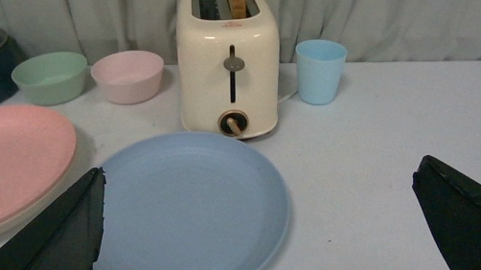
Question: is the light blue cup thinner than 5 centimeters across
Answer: nope

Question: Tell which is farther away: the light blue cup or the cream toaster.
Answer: light blue cup

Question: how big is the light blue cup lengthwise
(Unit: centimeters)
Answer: 10.4

